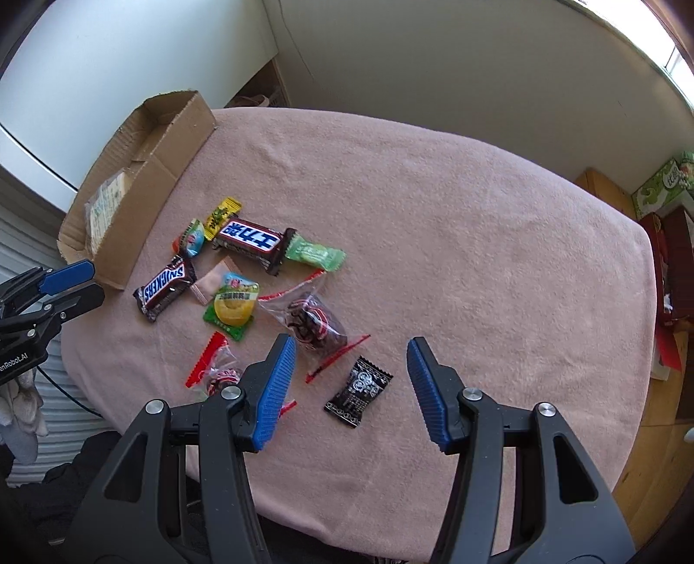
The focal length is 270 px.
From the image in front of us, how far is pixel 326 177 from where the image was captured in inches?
9.52

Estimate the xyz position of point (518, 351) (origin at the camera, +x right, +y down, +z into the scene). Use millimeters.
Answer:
(136, 59, 177)

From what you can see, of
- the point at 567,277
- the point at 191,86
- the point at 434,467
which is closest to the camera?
the point at 434,467

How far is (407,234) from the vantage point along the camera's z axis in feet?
0.72

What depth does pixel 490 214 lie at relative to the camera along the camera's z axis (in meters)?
0.21

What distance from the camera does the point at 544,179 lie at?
0.21 m

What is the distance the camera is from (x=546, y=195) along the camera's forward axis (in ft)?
0.68

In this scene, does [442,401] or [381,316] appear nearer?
[442,401]

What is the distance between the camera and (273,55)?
538 mm

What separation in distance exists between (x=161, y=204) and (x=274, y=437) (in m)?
0.28

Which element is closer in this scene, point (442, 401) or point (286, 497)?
point (442, 401)

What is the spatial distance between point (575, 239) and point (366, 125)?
250 mm

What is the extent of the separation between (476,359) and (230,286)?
0.670 ft

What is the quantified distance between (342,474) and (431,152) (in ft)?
0.98

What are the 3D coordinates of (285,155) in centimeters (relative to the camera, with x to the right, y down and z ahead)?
(-6.4, -12.7, 25.6)

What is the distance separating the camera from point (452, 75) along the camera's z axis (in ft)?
1.46

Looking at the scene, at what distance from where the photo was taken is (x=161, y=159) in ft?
0.74

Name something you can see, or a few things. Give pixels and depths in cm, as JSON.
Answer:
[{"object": "box", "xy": [173, 152], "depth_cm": 23.9}, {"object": "pink cloth", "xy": [477, 216], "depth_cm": 21.2}, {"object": "small black packet", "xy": [359, 390], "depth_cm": 17.9}]
